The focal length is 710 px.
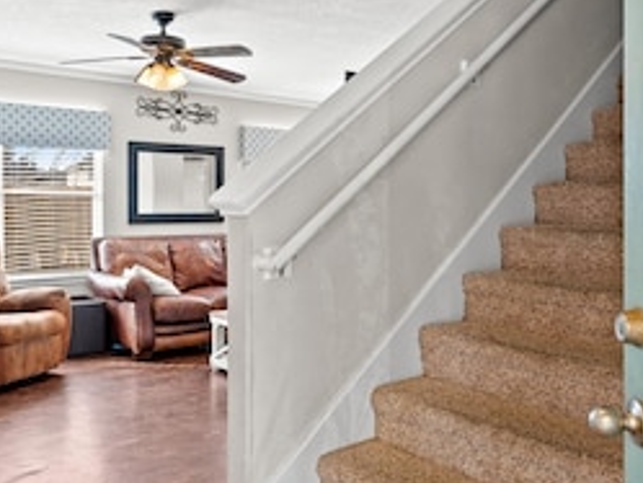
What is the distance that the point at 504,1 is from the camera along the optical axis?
2720 mm

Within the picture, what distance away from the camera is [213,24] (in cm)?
474

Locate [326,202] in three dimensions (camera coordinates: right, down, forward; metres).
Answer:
(0.00, -0.12, 2.13)

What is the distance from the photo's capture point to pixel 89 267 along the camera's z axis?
6.15 metres

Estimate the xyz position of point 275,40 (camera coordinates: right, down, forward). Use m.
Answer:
(-0.38, -1.53, 5.27)

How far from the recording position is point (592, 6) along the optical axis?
3051 mm

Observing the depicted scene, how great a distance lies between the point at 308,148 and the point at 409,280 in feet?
2.00

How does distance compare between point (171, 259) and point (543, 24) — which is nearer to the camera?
point (543, 24)

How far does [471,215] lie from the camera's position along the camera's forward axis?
8.46ft

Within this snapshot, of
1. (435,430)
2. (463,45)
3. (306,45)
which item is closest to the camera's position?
(435,430)

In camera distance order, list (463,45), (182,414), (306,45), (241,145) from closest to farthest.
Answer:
(463,45), (182,414), (306,45), (241,145)

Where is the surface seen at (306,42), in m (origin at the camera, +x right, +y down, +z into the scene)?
(-0.15, -1.54, 5.37)

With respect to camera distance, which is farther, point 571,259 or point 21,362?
point 21,362

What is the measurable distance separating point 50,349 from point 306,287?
3075 mm

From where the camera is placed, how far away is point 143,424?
374cm

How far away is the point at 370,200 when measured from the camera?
7.37 feet

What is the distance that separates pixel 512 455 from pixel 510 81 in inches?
56.1

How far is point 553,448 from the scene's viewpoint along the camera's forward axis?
182 cm

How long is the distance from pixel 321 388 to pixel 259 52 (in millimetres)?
4073

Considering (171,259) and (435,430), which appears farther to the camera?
(171,259)

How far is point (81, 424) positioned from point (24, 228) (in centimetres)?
258

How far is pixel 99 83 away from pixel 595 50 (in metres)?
4.38
